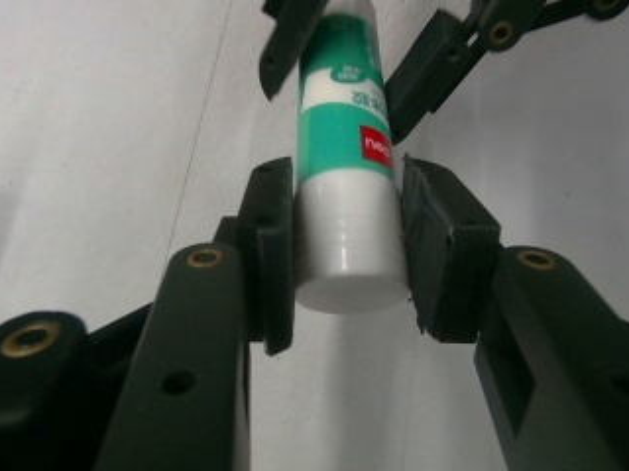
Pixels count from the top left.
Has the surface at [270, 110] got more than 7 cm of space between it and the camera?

yes

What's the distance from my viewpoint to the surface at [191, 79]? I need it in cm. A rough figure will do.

about 18 cm

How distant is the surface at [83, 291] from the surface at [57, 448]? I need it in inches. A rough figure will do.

about 5 in

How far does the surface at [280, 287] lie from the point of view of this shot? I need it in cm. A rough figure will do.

about 8 cm

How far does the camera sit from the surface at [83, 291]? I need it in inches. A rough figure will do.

about 6 in

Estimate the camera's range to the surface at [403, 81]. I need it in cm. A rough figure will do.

about 12 cm

